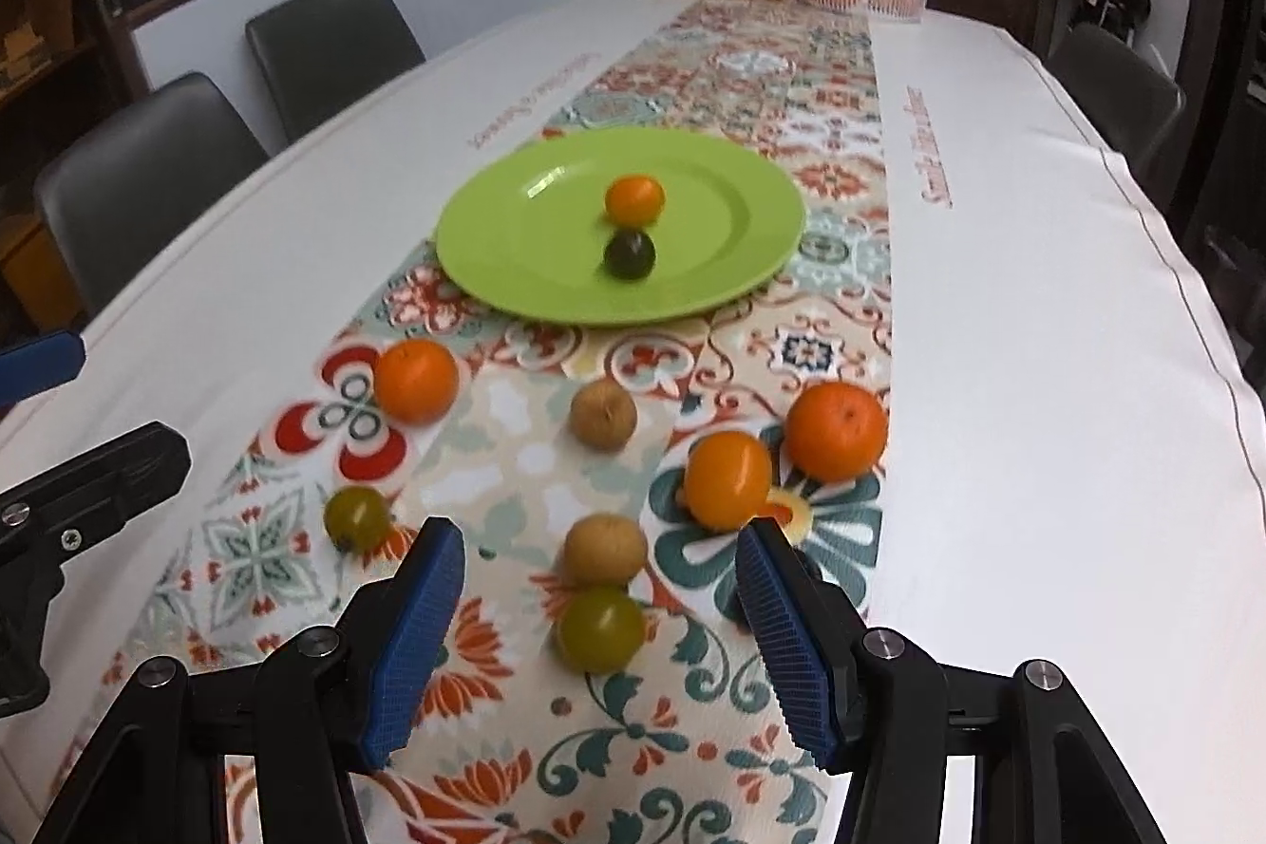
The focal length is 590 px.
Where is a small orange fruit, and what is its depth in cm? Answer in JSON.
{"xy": [414, 374], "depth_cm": 24.5}
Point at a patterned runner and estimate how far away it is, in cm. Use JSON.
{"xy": [641, 807], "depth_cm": 14.5}
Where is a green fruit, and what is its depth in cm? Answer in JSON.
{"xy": [599, 631], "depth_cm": 17.0}
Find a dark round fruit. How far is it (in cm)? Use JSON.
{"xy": [631, 250], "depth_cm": 29.9}
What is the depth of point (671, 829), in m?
0.14
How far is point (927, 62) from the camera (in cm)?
60.0
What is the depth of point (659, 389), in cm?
26.4
